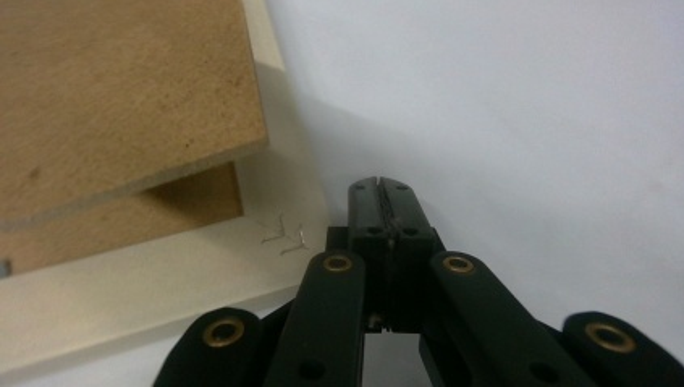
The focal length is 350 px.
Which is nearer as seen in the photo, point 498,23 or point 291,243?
point 291,243

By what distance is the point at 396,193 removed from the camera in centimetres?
9.4

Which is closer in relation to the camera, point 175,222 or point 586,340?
point 586,340

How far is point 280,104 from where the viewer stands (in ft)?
0.458

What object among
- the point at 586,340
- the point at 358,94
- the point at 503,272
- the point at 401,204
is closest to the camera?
the point at 586,340

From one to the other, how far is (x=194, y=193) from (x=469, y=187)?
99mm

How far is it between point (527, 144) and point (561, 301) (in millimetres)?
59

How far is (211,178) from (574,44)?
17.1cm

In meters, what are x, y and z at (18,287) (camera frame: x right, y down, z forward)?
(-0.102, 0.030, 0.110)

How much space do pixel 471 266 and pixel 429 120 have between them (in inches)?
3.13

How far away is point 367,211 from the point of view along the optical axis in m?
0.087

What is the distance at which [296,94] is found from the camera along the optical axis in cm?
14.2

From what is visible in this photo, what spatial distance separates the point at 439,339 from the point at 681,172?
5.12 inches

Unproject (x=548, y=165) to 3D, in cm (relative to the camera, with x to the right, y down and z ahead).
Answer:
(7.8, -1.0, 13.1)

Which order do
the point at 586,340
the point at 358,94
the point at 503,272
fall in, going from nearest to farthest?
1. the point at 586,340
2. the point at 503,272
3. the point at 358,94

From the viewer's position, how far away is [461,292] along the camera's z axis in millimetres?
64

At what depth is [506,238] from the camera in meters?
0.118

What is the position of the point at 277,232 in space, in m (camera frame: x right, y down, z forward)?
(-0.018, 0.011, 0.100)

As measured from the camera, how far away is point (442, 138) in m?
0.135

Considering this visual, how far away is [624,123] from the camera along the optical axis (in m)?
0.141

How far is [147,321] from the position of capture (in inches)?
4.09

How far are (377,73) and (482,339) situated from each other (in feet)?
0.393

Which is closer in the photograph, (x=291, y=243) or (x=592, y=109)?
(x=291, y=243)
